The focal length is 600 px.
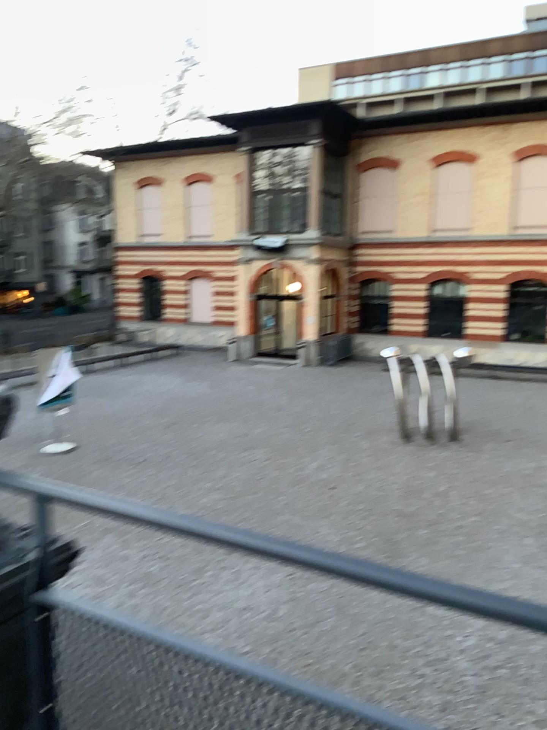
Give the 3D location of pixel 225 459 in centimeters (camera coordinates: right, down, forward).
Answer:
(-9, 20, 119)

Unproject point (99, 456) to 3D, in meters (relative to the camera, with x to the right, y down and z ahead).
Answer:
(-0.36, 0.20, 1.24)

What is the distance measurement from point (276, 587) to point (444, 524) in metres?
0.28

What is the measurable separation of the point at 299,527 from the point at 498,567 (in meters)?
0.29

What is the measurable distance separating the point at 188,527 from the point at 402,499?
0.35 m

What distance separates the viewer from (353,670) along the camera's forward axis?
89 cm

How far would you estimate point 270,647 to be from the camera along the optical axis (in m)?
0.97

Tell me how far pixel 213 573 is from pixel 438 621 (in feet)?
1.25

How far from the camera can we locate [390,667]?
0.85m

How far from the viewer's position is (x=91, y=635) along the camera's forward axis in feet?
3.53

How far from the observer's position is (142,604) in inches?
43.9

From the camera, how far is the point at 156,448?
1288mm

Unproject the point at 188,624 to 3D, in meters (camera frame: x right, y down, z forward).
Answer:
(-0.15, 0.47, 1.05)

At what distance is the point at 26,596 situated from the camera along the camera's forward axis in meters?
1.31

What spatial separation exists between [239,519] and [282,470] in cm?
19

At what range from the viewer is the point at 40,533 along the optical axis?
4.51ft

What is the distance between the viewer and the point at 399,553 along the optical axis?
2.77 feet
